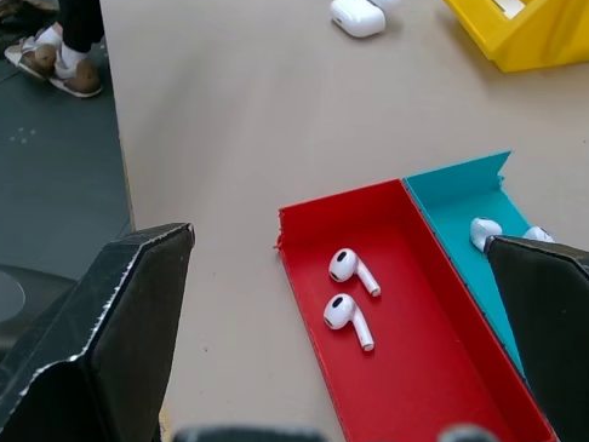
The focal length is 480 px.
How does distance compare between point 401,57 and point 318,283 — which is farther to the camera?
point 401,57

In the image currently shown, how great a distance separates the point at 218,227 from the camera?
0.948 feet

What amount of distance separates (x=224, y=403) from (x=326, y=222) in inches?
4.31

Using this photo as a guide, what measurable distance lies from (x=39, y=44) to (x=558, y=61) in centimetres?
167.7

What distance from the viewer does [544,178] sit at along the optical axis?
1.002ft

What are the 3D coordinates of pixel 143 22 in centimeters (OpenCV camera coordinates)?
(-13.9, -18.4, 44.0)

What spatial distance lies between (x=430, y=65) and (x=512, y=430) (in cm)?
28.5

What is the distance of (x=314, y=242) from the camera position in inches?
10.97

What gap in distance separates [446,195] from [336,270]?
88mm

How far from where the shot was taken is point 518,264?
90 mm

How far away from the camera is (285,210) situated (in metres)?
0.254

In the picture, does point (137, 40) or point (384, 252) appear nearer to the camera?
point (384, 252)

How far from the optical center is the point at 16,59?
1634 mm

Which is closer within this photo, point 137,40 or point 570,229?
point 570,229

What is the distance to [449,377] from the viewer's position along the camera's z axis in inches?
8.94

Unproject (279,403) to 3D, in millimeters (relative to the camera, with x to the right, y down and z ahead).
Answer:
(-7, 85, 223)

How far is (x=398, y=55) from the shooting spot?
397 mm
